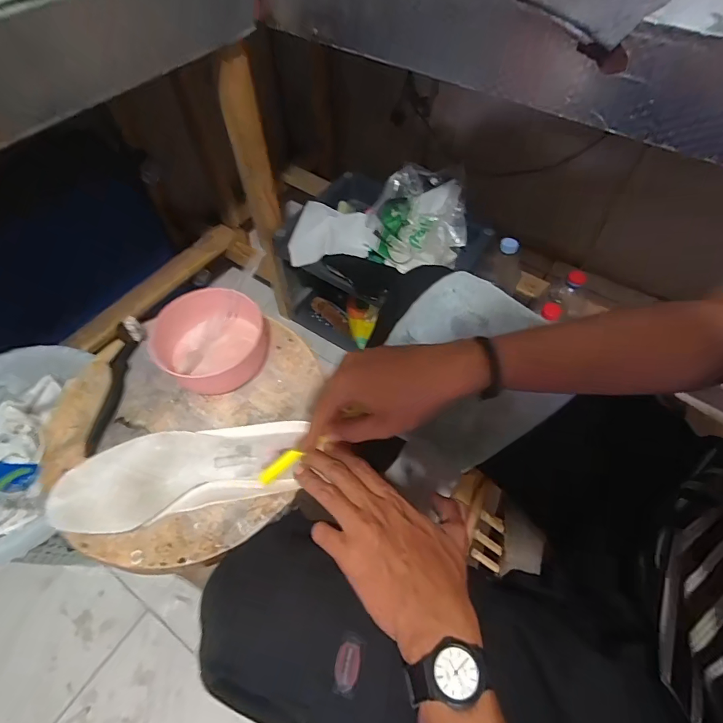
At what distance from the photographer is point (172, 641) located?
759 mm

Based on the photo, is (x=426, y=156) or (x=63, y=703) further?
(x=426, y=156)

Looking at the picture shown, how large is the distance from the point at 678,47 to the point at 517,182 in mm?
647

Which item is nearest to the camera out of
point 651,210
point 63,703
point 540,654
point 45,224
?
point 540,654

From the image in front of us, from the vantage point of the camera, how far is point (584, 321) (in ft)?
1.131

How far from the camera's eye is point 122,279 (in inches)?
47.51

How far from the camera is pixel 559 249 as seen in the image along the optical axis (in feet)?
3.593

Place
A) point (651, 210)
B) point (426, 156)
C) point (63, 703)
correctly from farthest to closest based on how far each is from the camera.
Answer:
point (426, 156) > point (651, 210) > point (63, 703)

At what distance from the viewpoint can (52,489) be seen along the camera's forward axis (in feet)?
1.312

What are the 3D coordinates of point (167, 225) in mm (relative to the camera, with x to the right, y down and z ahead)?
(-535, -380, 1142)

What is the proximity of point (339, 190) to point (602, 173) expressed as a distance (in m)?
0.584

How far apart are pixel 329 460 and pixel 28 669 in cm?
77.4

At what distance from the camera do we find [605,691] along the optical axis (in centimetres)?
30.1

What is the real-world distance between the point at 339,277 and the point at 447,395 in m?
0.564

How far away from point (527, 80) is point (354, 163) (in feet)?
3.626

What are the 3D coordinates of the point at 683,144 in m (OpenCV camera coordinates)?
(0.324, -0.220, 0.402)

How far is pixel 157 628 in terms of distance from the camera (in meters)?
0.769

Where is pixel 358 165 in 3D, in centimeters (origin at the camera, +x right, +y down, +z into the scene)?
(-1.0, -70.6, 145.5)

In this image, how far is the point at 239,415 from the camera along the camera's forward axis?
44.2cm

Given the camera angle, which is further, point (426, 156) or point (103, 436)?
point (426, 156)

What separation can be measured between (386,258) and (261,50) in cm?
75.9

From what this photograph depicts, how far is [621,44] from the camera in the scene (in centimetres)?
37.0
